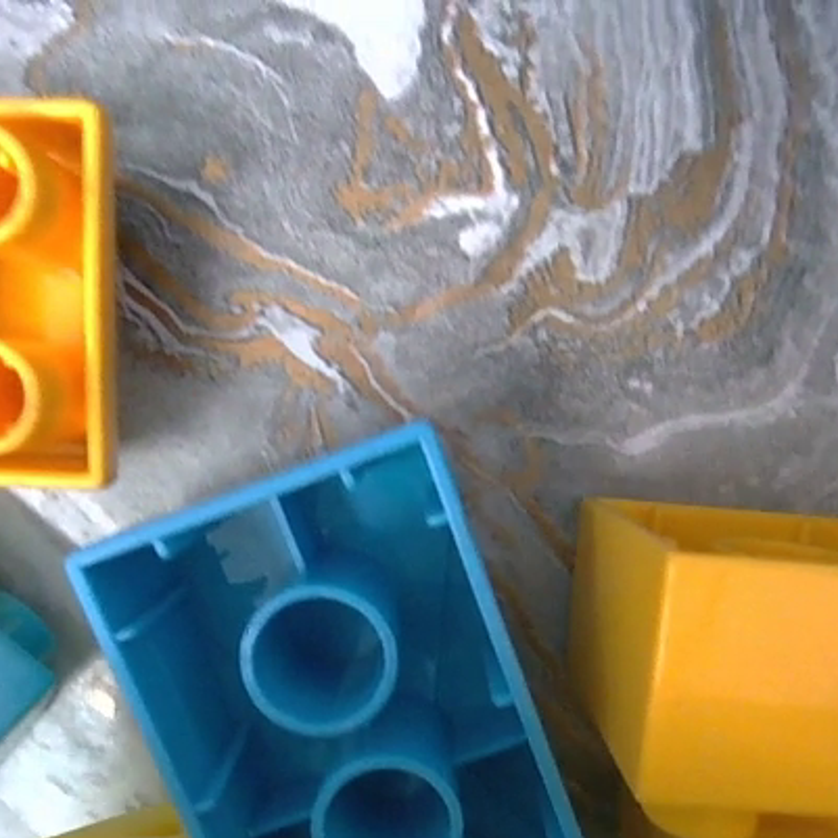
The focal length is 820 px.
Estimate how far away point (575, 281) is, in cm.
8.5
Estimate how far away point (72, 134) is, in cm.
6.8
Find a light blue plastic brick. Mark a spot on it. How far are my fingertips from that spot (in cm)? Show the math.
Where the fingertips would meet: at (438, 811), depth ≈ 9.3 cm
Light blue plastic brick: at (304, 632), depth ≈ 7.9 cm
Forward = object depth - fingertip depth = 7.9 - 9.3 = -1.4 cm
Right of the fingertips ≈ -1.3 cm
Down from the fingertips ≈ -2.3 cm
Distance = √(forward² + right² + down²) = √((-1.4)² + (-1.3)² + (-2.3)²) = 3.0 cm
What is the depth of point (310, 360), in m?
0.09
